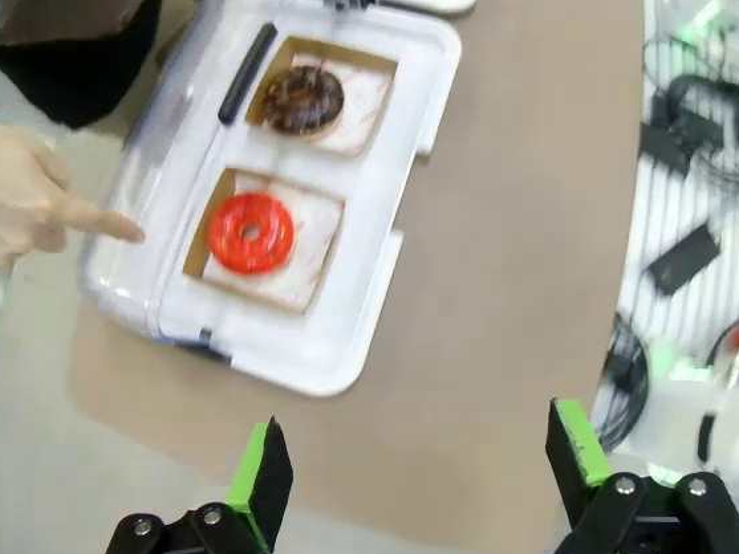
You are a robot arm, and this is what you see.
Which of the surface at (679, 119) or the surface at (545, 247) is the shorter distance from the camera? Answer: surface at (545, 247)
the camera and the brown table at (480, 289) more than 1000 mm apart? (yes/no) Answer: no
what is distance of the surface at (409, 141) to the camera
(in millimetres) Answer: 514
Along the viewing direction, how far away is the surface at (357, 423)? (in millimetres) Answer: 478
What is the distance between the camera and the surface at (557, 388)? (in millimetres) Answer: 473
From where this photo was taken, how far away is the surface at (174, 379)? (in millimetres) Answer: 494
